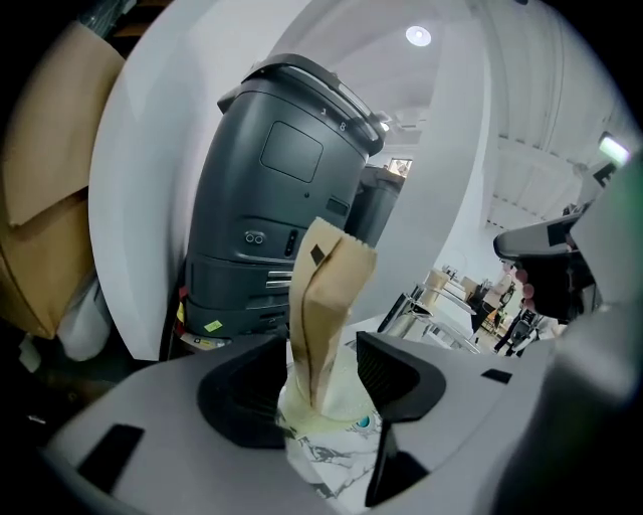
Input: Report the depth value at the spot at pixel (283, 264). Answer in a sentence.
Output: The distance between the lens and the spot at pixel (283, 264) is 48.8 cm.
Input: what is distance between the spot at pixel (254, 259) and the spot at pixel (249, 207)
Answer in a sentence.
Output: The distance separating the spot at pixel (254, 259) and the spot at pixel (249, 207) is roughly 14.7 cm.
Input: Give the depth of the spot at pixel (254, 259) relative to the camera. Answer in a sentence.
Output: The spot at pixel (254, 259) is at a depth of 42.3 cm.
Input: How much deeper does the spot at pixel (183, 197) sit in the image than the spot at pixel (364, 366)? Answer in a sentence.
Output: Subtracting the depth of the spot at pixel (364, 366) from that of the spot at pixel (183, 197) gives 47.8 cm.
